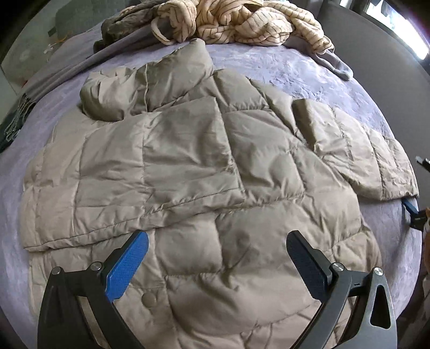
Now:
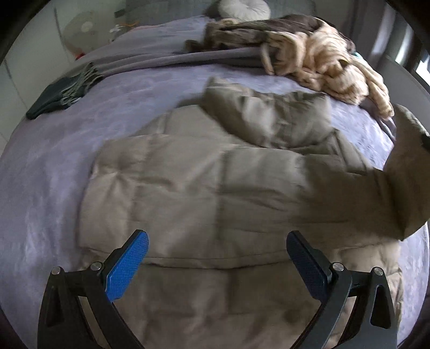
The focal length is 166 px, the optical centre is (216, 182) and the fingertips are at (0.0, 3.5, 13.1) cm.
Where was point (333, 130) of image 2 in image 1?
[212, 72]
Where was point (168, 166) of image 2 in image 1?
[51, 168]
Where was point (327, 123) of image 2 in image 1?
[198, 66]
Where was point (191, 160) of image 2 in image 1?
[63, 157]
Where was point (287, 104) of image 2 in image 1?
[153, 67]
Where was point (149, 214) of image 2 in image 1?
[41, 209]
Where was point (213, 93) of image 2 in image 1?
[83, 90]
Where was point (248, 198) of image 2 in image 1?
[95, 175]
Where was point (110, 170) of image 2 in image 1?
[29, 185]
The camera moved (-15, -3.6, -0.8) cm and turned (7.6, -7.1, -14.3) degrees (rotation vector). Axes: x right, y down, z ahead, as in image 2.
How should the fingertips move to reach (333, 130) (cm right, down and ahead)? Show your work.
Same point in image 1: (212, 72)
Lens distortion: too large to triangulate
Estimated depth: about 23.0 cm
Right of the camera: about 20.7 cm
Down from the camera: about -9.3 cm
From the fingertips = (right, down, depth) - fingertips = (20.7, -9.3, 23.0) - (0.0, 3.5, 13.1) = (20.7, -12.8, 9.9) cm
Would closing now pinch that exact spot? no
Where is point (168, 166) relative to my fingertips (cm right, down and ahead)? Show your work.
Same point in image 1: (51, 168)
Lens distortion: too large to triangulate
Estimated depth: about 18.5 cm
Right of the camera: about -5.5 cm
Down from the camera: about -1.9 cm
From the fingertips = (right, down, depth) - fingertips = (-5.5, -1.9, 18.5) - (0.0, 3.5, 13.1) = (-5.5, -5.4, 5.4) cm
Would closing now pinch that exact spot? no
